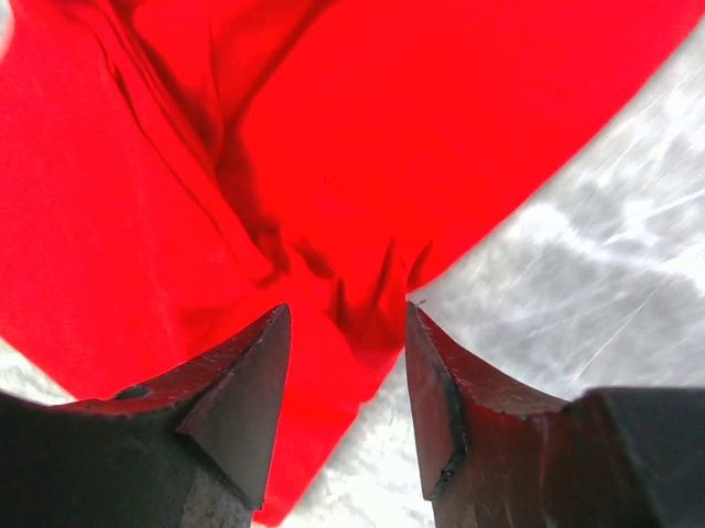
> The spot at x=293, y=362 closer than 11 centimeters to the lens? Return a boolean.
false
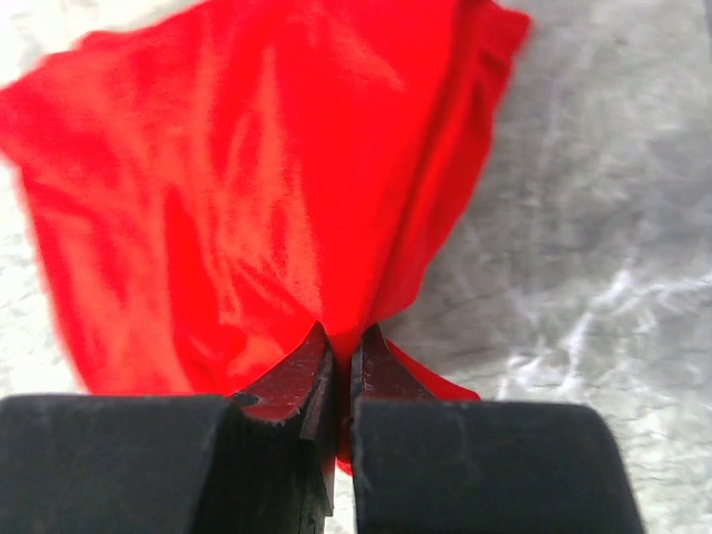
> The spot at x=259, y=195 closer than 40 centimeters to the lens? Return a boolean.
true
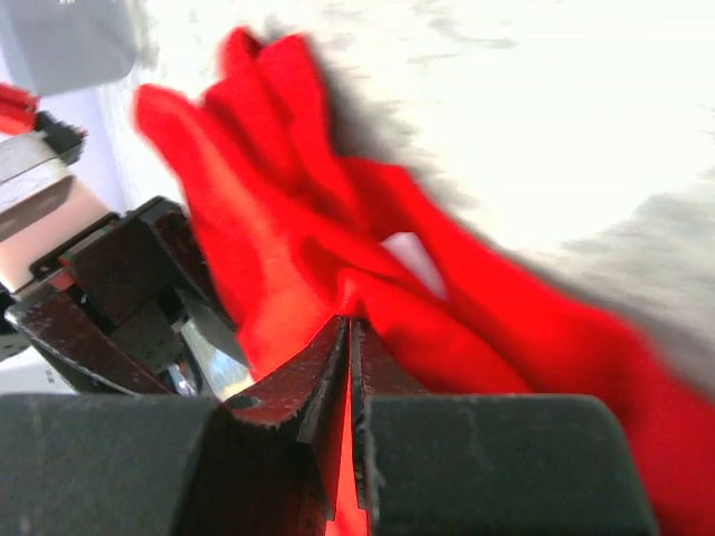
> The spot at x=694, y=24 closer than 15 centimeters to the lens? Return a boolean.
true
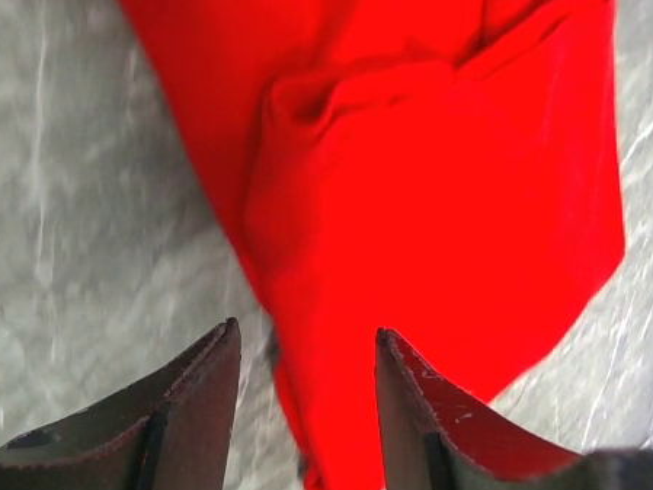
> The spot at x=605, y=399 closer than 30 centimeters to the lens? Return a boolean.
false
